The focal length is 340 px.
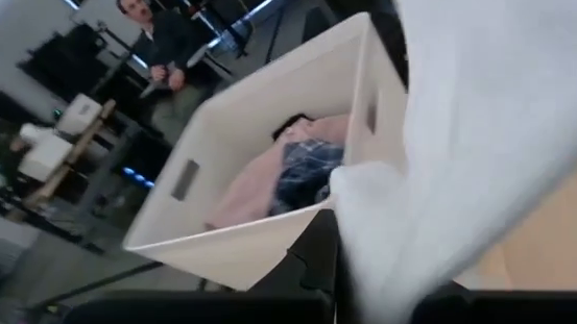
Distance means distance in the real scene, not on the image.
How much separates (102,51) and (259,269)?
3908 mm

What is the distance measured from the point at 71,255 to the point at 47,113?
1478 millimetres

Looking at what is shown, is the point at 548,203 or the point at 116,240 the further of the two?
the point at 116,240

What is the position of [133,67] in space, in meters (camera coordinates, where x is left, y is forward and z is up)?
(1.668, 3.733, 1.021)

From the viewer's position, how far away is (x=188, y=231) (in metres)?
0.57

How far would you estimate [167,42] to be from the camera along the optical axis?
323.5 centimetres

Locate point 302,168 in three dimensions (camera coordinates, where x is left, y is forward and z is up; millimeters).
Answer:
(-19, 464, -9)

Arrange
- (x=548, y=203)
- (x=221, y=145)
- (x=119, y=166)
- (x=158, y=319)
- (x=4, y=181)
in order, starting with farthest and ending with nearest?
(x=119, y=166), (x=4, y=181), (x=221, y=145), (x=548, y=203), (x=158, y=319)

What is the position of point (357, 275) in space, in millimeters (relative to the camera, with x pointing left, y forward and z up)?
(-16, 75, -26)

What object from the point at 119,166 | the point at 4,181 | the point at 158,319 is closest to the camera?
the point at 158,319

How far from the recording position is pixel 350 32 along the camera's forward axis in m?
0.48

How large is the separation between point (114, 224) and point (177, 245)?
142.08 inches

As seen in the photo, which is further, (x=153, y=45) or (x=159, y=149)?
(x=159, y=149)

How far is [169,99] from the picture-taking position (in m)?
3.77

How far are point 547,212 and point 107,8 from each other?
411.4cm

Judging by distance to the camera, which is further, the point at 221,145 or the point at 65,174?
the point at 65,174

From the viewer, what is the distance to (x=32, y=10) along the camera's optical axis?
3.22 metres

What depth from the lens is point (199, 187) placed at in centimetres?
60.6

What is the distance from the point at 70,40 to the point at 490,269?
13.570 feet

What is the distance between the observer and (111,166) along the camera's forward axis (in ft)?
11.77

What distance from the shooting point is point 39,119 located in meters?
3.31

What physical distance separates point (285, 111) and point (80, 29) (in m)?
3.78

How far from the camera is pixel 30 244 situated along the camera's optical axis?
3.85 m
